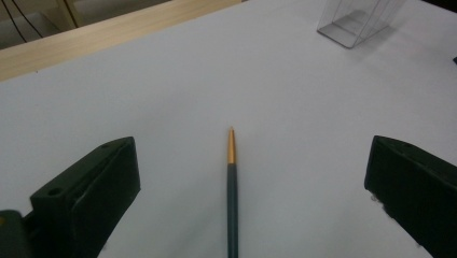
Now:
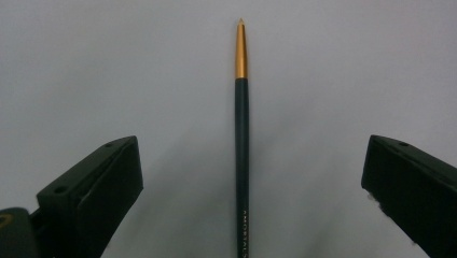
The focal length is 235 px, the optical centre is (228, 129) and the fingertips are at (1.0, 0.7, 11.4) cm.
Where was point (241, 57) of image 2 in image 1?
[232, 149]
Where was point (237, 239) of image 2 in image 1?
out of view
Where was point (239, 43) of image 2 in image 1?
[230, 141]
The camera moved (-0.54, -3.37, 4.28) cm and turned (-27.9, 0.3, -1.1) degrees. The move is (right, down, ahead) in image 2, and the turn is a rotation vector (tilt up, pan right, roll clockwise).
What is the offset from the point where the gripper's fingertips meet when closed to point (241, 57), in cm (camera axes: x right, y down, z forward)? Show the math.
In image 1: (232, 149)
Lens distortion: small
With the camera's turn undone = (232, 149) rotated by (27.9, -0.3, 1.1) degrees = (232, 29)
Parallax in y = 29 - 57 = -28 px
Pixels from centre = 29 - 129 = -100 px
Depth = (focal length × move down - pixels from centre × move ahead) / parallax = (235 × (-3.37) - (-100) × 4.28) / (-28) = (-791.95 - (-428)) / (-28) = -363.95 / (-28) = 13.0 cm
Right of the camera = (x - centre x) × depth / focal length = (241 - 228) × 13.0 / 235 = 0.7 cm
Down from the camera = (y - centre y) × depth / focal length = (57 - 129) × 13.0 / 235 = -4.0 cm
From the fingertips = (right, down, depth) - fingertips = (0.7, -4.0, 13.0) - (1.0, 0.7, 11.4) = (-0.3, -4.7, 1.6) cm
Between the fingers? no
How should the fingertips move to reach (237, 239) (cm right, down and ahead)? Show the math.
In image 1: out of view, so can't triangulate
Depth ≈ 12.3 cm
Right of the camera = (x - centre x) × depth / focal length = (237 - 228) × 12.3 / 235 = 0.5 cm
Down from the camera = (y - centre y) × depth / focal length = (239 - 129) × 12.3 / 235 = 5.8 cm
From the fingertips = (right, down, depth) - fingertips = (0.5, 5.8, 12.3) - (1.0, 0.7, 11.4) = (-0.5, 5.1, 0.9) cm
Between the fingers? no
